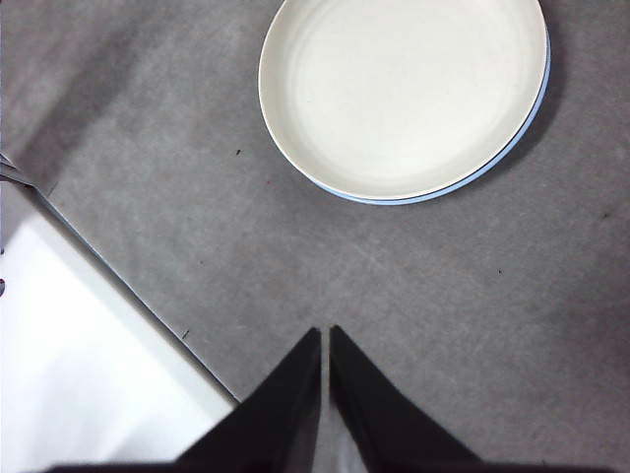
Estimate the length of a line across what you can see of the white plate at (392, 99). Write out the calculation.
True size ≈ 19.9 cm
Edge pixels: (261, 101), (539, 101)
Size in pixels = 539 − 261 = 278 px
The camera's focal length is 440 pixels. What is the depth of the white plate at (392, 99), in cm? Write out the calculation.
Distance = focal length × true size / size in pixels = 440 × 19.9 / 278 = 31.5 cm
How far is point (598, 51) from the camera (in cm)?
30.3
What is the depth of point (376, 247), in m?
0.327
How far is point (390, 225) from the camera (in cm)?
32.8
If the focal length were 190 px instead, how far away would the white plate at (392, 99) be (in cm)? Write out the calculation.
Distance = focal length × true size / size in pixels = 190 × 19.9 / 278 = 13.6 cm
